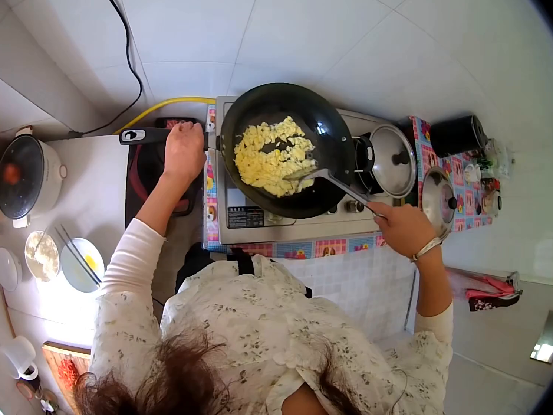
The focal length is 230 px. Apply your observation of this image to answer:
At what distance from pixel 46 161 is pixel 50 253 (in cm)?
24.3

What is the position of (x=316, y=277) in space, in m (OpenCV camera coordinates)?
(0.281, 0.478, 1.518)

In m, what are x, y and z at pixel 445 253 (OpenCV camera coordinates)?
(1.417, 0.370, 1.491)

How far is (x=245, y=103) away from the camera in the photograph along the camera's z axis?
0.455m

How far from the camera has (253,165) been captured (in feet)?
1.758

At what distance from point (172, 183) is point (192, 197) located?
1.719ft

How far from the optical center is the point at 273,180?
1.807 feet

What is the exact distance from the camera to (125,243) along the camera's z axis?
0.964 ft

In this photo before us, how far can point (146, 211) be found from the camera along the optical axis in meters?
0.330

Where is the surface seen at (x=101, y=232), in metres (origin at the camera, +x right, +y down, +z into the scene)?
(-0.490, 0.072, 0.507)

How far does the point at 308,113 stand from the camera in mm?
525

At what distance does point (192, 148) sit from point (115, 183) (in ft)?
1.074

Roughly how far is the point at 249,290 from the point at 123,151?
51.1 centimetres

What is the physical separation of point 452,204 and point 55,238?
4.332ft

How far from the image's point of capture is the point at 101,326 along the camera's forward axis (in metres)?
0.182

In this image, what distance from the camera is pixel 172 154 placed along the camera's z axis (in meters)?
0.357

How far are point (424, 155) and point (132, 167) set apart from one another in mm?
1203

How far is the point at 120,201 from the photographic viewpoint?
521 millimetres
